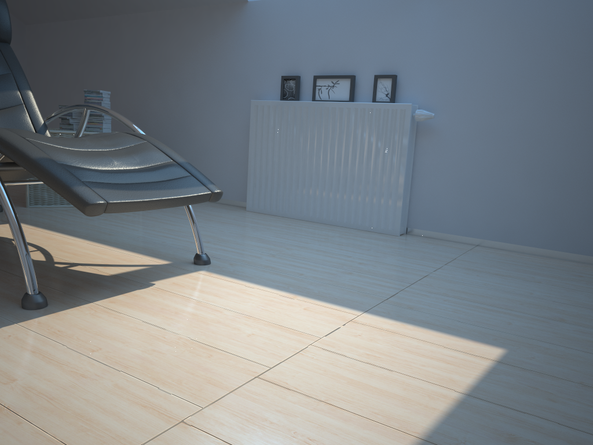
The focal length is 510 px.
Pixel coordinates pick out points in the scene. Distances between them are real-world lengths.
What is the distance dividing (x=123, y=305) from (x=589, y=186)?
2.36 m

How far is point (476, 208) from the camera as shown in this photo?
9.85 feet

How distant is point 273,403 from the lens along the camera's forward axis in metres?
1.13

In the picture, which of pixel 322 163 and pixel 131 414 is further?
pixel 322 163

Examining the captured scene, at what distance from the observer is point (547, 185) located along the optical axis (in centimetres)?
279

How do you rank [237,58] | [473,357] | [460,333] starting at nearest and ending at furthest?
[473,357], [460,333], [237,58]

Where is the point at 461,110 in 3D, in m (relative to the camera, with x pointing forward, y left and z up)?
(2.99, -0.96, 0.65)

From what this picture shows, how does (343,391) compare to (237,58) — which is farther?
(237,58)

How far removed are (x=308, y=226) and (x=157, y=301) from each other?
1.67 metres

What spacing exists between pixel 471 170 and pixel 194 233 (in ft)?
5.52

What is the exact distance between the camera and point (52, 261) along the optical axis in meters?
2.15

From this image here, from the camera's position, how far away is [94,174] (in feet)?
5.68

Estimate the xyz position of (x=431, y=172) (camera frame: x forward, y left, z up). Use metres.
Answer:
(3.13, -0.82, 0.30)

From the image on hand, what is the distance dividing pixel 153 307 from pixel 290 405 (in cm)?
72

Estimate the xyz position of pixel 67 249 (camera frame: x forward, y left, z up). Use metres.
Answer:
(2.36, 1.05, -0.12)

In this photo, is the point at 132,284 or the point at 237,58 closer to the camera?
the point at 132,284

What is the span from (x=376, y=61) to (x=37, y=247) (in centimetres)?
222

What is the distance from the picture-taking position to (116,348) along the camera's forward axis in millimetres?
1361

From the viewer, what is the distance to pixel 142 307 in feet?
5.48

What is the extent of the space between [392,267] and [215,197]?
897 mm

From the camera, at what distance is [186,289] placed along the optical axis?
189cm

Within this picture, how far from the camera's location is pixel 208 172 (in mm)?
4115

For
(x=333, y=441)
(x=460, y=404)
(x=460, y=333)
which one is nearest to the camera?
(x=333, y=441)
